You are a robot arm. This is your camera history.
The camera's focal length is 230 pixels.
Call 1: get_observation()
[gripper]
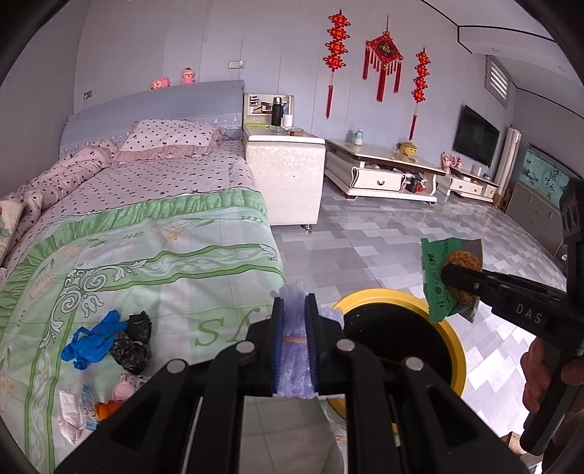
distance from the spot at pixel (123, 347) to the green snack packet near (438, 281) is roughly 389 millimetres
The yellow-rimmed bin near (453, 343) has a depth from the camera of 301 millimetres.
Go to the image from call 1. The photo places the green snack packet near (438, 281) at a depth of 162 millimetres.
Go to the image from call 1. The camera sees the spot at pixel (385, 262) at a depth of 1294 millimetres.
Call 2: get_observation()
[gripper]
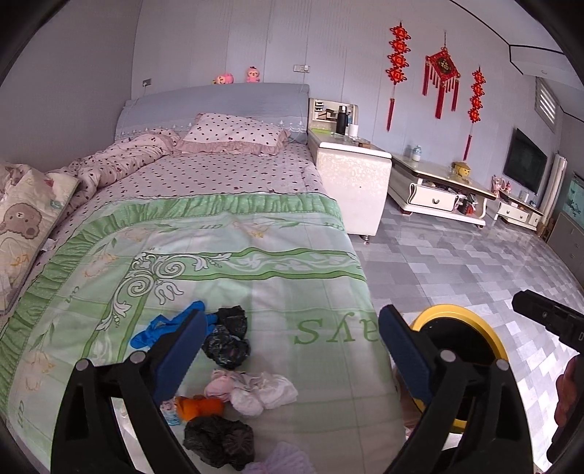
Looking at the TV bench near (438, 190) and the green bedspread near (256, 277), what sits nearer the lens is the green bedspread.
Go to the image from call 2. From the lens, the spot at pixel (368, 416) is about 233 millimetres away.
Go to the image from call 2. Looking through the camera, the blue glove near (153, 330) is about 298 millimetres away.
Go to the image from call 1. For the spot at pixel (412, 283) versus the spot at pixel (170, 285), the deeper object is the spot at pixel (412, 283).
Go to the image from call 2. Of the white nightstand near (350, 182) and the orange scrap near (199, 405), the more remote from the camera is the white nightstand.
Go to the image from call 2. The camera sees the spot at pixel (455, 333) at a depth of 373 millimetres.
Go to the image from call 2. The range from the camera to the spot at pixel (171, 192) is 841 millimetres.
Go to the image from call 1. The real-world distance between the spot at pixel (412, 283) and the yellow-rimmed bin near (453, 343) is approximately 938 millimetres.
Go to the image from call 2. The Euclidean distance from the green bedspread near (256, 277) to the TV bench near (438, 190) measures 2052 millimetres.
